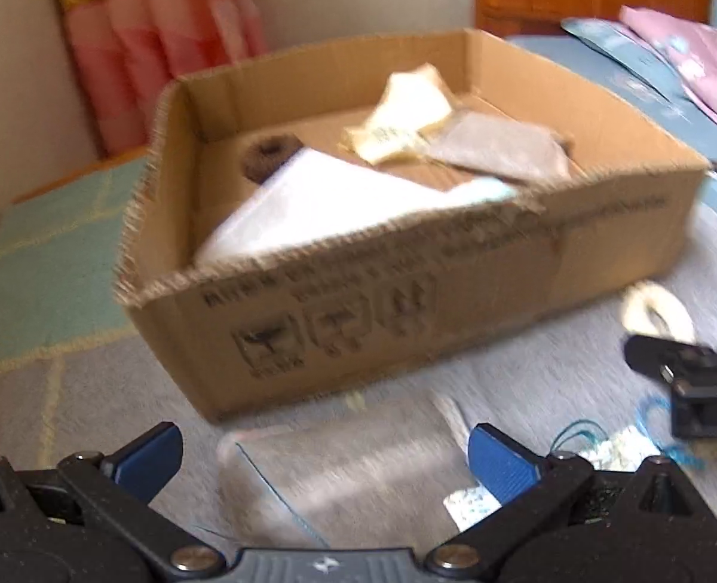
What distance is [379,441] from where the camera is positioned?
15.1 centimetres

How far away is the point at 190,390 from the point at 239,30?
759 mm

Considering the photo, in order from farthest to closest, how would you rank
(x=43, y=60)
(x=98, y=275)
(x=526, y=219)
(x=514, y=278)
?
1. (x=43, y=60)
2. (x=98, y=275)
3. (x=514, y=278)
4. (x=526, y=219)

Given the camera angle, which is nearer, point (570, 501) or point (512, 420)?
point (570, 501)

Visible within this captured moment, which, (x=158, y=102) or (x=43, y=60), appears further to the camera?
(x=158, y=102)

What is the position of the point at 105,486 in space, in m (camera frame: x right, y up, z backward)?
(-0.050, -0.038, -0.072)

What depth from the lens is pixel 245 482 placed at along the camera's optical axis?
143 mm

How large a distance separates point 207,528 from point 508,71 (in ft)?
1.16

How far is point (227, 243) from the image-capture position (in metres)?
0.20

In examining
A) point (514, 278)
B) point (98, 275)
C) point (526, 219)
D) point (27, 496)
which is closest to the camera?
point (27, 496)

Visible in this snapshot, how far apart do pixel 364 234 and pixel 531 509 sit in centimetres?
8.6

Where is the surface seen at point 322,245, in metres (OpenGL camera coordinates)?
(-0.010, 0.013, -0.126)

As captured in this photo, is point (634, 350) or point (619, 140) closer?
point (634, 350)

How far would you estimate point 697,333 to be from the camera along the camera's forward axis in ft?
0.62

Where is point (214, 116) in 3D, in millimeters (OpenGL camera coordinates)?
(-109, 138, -316)

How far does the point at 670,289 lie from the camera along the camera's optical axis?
209 millimetres

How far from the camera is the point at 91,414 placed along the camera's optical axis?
0.18 meters

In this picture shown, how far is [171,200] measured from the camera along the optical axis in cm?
20.2

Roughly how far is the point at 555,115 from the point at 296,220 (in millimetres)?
196

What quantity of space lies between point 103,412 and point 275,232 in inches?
4.73

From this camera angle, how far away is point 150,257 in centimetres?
14.8

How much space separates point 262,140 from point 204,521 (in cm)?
23.7

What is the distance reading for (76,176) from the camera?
0.34m
